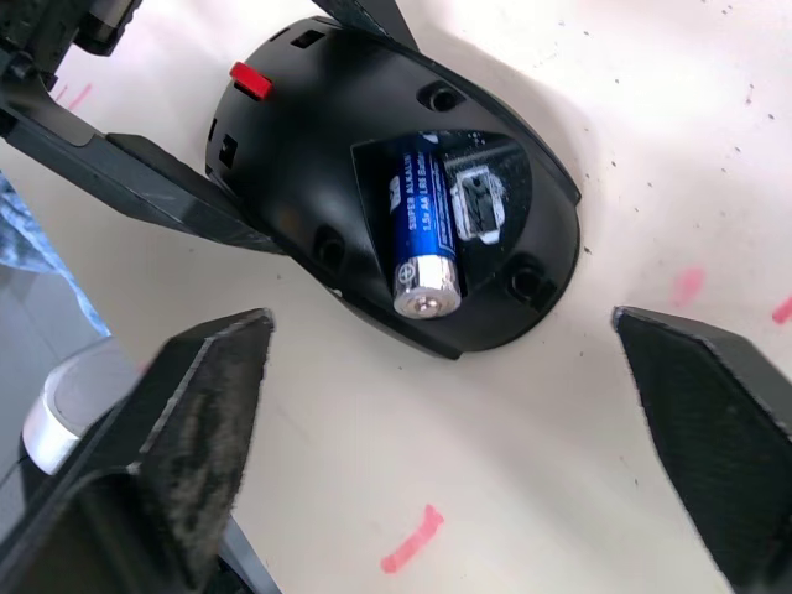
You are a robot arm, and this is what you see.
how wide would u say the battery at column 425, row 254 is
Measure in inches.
About 0.5 in across.
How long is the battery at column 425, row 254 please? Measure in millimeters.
About 40 mm.
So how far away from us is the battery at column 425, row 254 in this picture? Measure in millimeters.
Roughly 109 mm.
